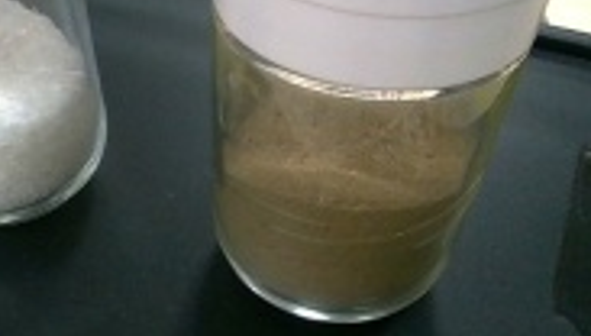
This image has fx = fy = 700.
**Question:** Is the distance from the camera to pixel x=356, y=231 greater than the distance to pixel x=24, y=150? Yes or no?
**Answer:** no

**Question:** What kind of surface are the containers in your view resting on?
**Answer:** A smooth black surface

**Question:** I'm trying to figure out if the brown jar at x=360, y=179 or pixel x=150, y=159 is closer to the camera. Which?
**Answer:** In the depth comparison of the brown jar at x=360, y=179 and pixel x=150, y=159, the closer one is the brown jar at x=360, y=179.

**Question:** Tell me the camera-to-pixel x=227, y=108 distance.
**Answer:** The distance from the camera to pixel x=227, y=108 is 14.2 cm.

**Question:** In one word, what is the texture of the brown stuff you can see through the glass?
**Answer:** Powdery

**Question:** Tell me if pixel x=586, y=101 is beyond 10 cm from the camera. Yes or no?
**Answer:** yes

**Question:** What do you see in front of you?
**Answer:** A clear glass jar with a white lid, partly filled with brown powder, stands on a black surface beside another clear container of whitish material.

